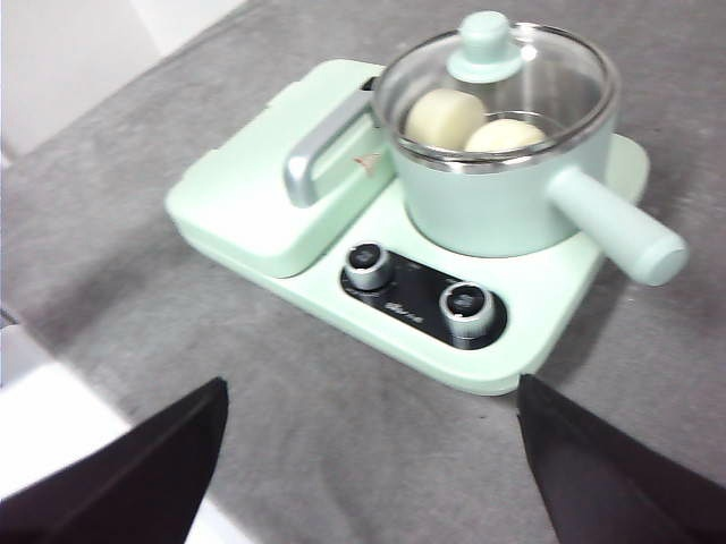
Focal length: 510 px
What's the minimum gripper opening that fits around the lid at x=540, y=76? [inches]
Approx. 3.7in
